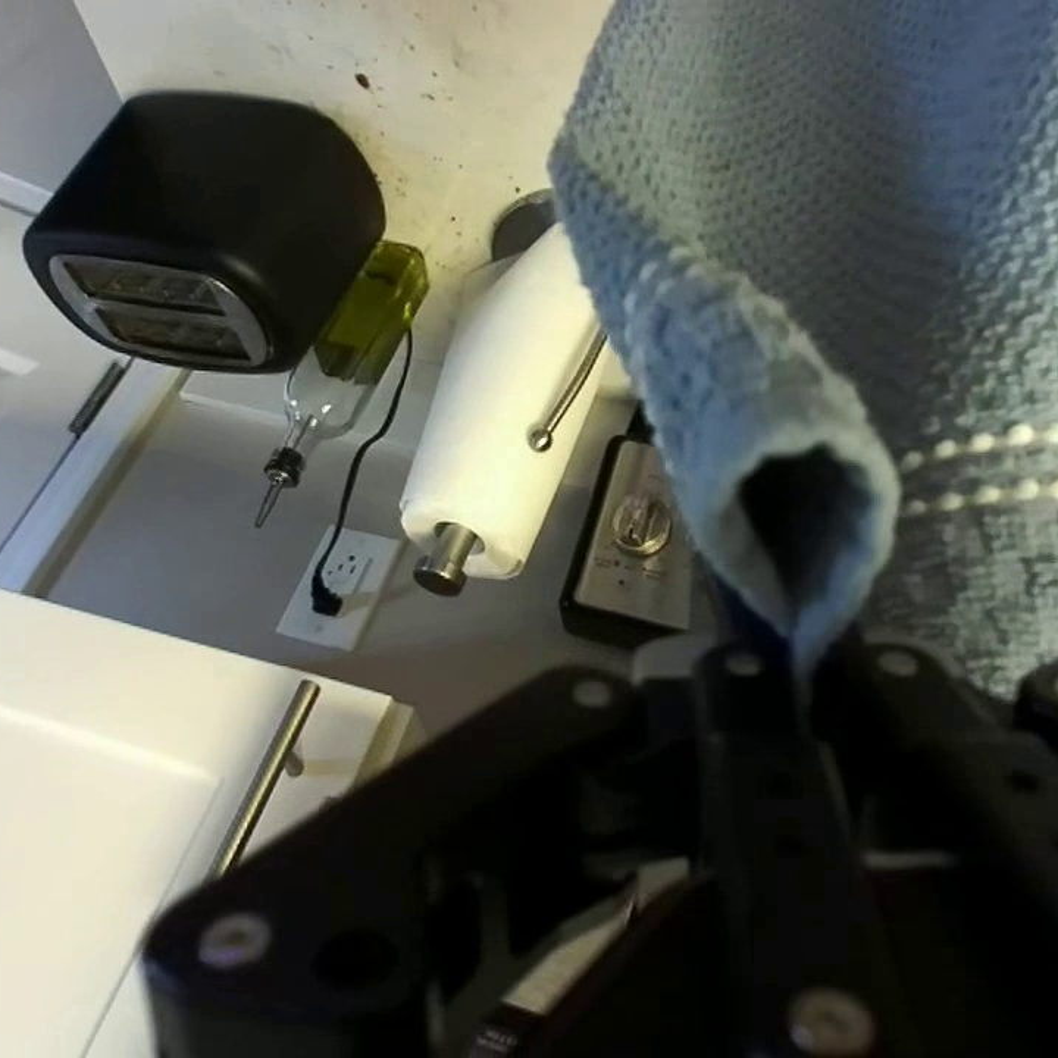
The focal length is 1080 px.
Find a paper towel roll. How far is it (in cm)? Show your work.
Location: (500, 412)
Edges: (443, 371), (581, 430)
Size in pixels = √((581 − 443)² + (430 − 371)²) = 150 px
Actual size ≈ 11.9 cm
Depth = focal length × actual size / size in pixels = 1080 × 11.9 / 150 = 85.7 cm
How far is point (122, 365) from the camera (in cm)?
116.3
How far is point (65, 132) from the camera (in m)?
1.293
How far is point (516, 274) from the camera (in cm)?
89.1
